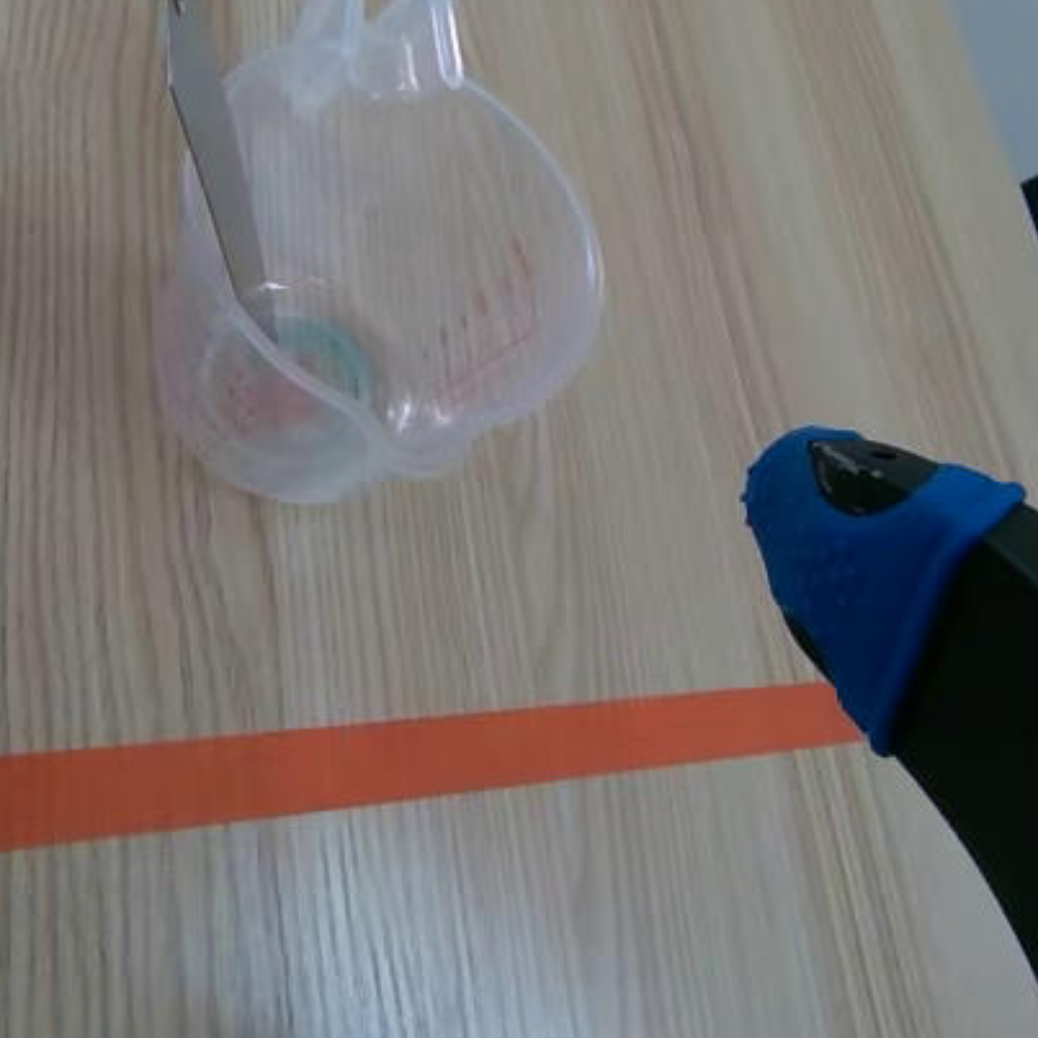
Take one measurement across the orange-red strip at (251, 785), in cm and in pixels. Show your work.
Physical size ≈ 2.0 cm
Endpoints: (245, 734), (255, 818)
Size in pixels = √((255 - 245)² + (818 - 734)²) = 85 px
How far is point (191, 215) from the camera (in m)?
0.197
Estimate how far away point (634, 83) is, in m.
0.394
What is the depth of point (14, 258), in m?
0.262
